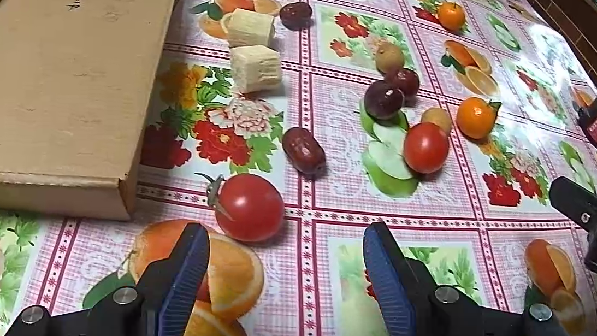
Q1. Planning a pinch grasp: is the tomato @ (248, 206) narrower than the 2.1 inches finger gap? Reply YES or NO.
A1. YES

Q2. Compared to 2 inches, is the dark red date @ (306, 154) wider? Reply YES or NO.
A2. NO

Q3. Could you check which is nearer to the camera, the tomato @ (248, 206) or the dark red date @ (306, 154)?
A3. the tomato

